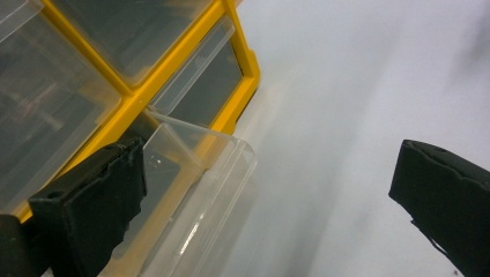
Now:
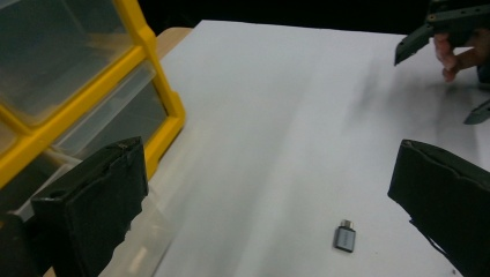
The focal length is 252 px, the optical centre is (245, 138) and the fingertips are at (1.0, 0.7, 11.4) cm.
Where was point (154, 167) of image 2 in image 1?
[232, 128]
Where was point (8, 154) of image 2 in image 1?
[116, 114]
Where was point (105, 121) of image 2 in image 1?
[192, 81]
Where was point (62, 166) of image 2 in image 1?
[159, 126]
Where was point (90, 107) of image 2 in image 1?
[178, 68]
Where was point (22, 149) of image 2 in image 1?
[126, 109]
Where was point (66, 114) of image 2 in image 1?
[158, 75]
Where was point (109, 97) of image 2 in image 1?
[193, 56]
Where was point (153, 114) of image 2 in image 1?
[230, 74]
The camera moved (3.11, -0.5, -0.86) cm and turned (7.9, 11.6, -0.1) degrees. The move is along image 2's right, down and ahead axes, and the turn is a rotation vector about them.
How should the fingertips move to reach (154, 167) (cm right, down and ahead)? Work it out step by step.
In image 1: (232, 128)
Lens distortion: small
Corrected for the turn = (232, 128) rotated by (-7.9, -11.6, 0.1) degrees = (179, 163)
Disparity in x = 179 - 154 = 25 px
Pixels from centre = 179 - 245 = -66 px
Depth = (focal length · move right - pixels from centre · move ahead) / disparity = (252 · 3.11 - (-66) · (-0.86)) / 25 = (783.72 - 56.76) / 25 = 726.96 / 25 = 29.1 cm
Right of the camera = (x - centre x) · depth / focal length = (154 - 245) · 29.1 / 252 = -10.5 cm
Down from the camera = (y - centre y) · depth / focal length = (167 - 138) · 29.1 / 252 = 3.3 cm
Offset = (right, down, depth) - fingertips = (-10.5, 3.3, 29.1) - (1.0, 0.7, 11.4) = (-11.5, 2.6, 17.7) cm
Would the fingertips close on that exact spot? no
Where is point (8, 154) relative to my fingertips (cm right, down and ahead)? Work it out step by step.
In image 1: (116, 114)
Lens distortion: small
Corrected for the turn = (116, 114) rotated by (-7.9, -11.6, 0.1) degrees = (44, 148)
Disparity in x = 44 - 8 = 36 px
Pixels from centre = 44 - 245 = -201 px
Depth = (focal length · move right - pixels from centre · move ahead) / disparity = (252 · 3.11 - (-201) · (-0.86)) / 36 = (783.72 - 172.86) / 36 = 610.86 / 36 = 17.0 cm
Right of the camera = (x - centre x) · depth / focal length = (8 - 245) · 17.0 / 252 = -16.0 cm
Down from the camera = (y - centre y) · depth / focal length = (154 - 138) · 17.0 / 252 = 1.1 cm
Offset = (right, down, depth) - fingertips = (-16.0, 1.1, 17.0) - (1.0, 0.7, 11.4) = (-17.0, 0.4, 5.6) cm
Would the fingertips close on that exact spot? no
